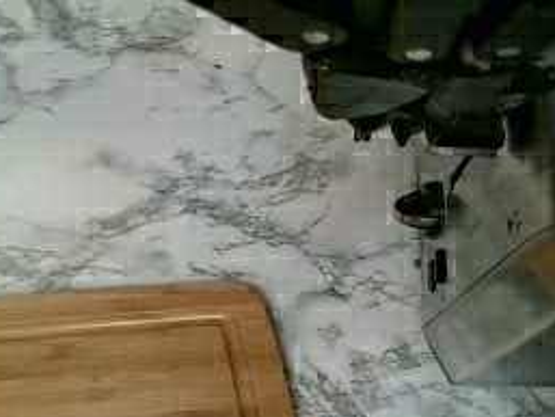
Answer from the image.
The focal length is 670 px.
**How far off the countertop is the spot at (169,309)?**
17 millimetres

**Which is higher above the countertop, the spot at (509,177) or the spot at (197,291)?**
the spot at (509,177)

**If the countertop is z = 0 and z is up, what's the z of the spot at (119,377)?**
18 millimetres

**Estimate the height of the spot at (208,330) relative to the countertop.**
17 millimetres

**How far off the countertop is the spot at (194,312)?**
17 millimetres

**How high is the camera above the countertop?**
352 millimetres

